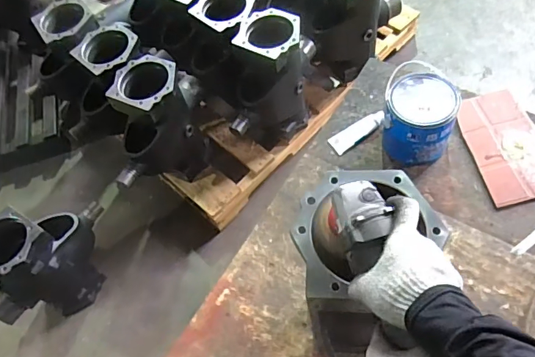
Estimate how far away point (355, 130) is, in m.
1.11
